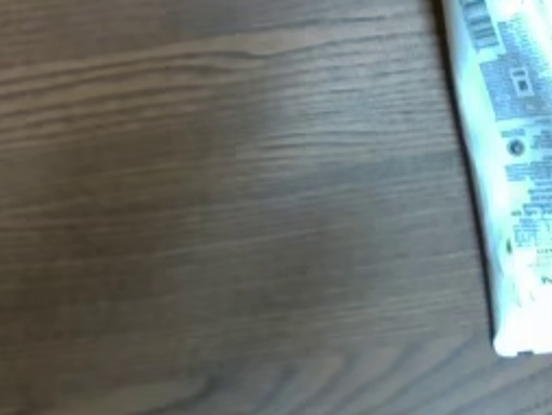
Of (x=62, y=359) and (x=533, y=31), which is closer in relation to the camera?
(x=533, y=31)

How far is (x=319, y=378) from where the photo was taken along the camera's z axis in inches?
14.00

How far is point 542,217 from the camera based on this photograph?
0.311 metres

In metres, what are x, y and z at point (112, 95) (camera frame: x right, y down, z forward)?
(-0.078, -0.054, 0.340)

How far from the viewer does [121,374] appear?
1.172ft

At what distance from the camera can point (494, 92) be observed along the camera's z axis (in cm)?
30.4

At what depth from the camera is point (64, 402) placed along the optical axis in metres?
0.360

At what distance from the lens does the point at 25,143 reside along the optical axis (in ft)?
1.127

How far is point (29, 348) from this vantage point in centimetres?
35.6

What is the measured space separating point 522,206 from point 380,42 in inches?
3.98

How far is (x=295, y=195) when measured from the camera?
1.129 ft

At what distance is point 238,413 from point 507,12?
8.96 inches

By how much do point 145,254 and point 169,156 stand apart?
49mm

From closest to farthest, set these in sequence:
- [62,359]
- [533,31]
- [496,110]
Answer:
[533,31] < [496,110] < [62,359]

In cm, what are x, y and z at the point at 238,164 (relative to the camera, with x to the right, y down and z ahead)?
(-1.8, -2.1, 34.3)

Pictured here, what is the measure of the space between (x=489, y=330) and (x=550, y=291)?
0.043 m

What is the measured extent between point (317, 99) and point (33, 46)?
13.7 centimetres

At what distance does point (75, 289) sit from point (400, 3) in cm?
20.9

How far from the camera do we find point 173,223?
34.7cm

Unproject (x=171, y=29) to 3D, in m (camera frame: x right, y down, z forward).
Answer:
(-0.049, -0.084, 0.335)

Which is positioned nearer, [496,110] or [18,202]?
[496,110]

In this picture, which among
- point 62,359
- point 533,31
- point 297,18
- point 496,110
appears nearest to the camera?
point 533,31
